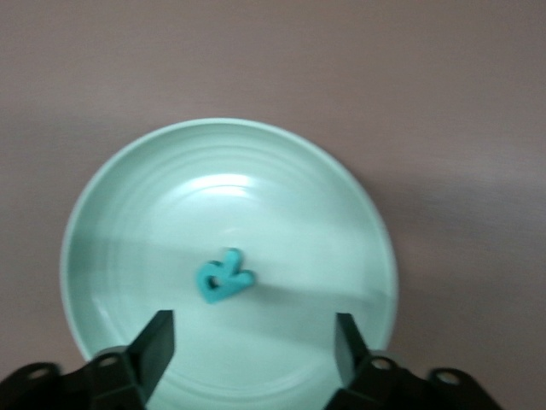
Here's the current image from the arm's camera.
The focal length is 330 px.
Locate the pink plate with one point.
not in frame
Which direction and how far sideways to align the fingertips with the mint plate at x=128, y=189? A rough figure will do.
left by 81 mm
